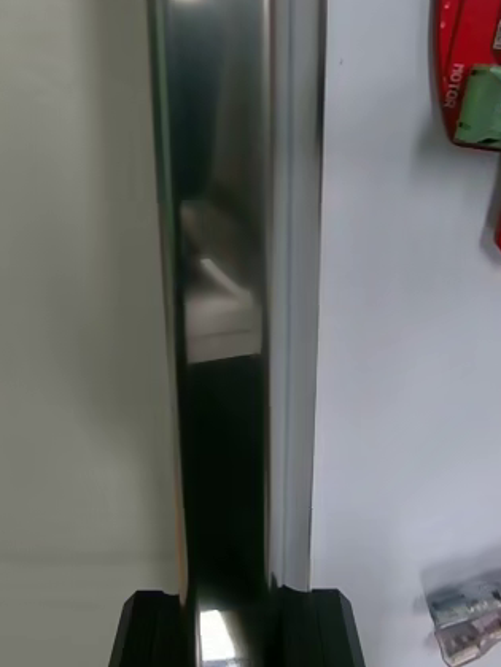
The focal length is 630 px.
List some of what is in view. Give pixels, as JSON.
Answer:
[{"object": "tray", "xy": [229, 196]}]

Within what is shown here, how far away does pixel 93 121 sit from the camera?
0.098 meters

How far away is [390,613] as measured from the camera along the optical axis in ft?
0.502

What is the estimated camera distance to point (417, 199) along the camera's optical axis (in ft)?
0.364

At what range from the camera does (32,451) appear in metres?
0.121

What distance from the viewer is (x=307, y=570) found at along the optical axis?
14.6cm

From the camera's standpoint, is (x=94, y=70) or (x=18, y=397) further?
(x=18, y=397)

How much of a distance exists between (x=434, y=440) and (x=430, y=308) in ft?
0.100

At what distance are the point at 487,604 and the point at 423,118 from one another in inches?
4.57

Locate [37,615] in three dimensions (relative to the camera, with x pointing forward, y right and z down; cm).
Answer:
(13.9, -4.7, 6.2)

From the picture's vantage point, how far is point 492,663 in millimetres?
163

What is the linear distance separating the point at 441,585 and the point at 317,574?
0.099ft

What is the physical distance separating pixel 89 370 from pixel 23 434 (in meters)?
0.019

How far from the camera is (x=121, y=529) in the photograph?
0.132 m

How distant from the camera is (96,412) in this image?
4.70 inches

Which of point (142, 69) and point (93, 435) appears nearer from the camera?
point (142, 69)

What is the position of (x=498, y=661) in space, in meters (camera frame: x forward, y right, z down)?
(0.163, 0.063, 0.083)

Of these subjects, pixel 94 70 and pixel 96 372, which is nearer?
pixel 94 70
